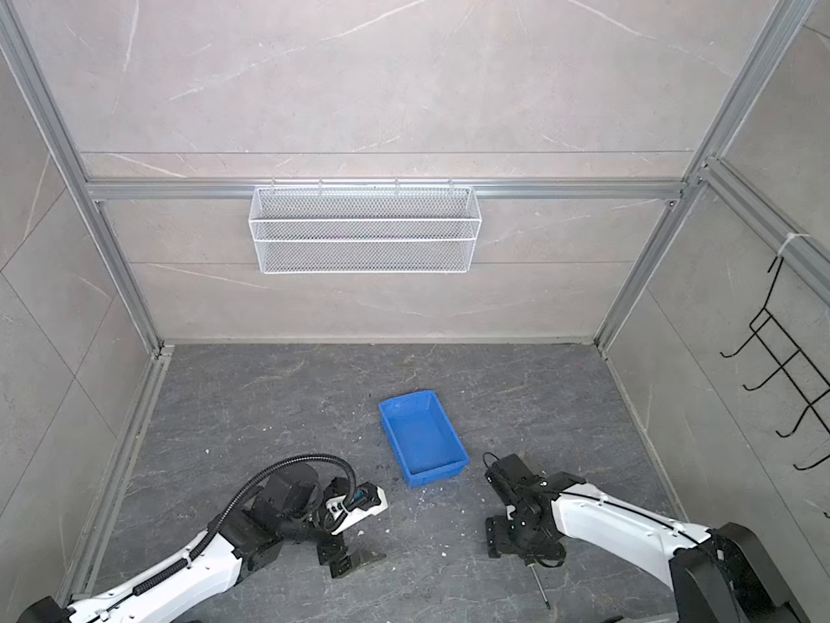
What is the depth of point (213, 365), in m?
1.19
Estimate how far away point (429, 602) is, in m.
0.83
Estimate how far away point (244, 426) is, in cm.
107.0
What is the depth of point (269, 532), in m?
0.63
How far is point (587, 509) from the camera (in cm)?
58.7
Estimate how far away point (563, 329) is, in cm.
126.5
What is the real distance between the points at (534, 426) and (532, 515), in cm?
46.3
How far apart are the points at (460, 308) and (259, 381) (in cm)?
53.7
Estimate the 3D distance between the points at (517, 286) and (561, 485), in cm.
62.8
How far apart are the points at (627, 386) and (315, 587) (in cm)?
91.5
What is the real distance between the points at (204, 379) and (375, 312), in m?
0.46
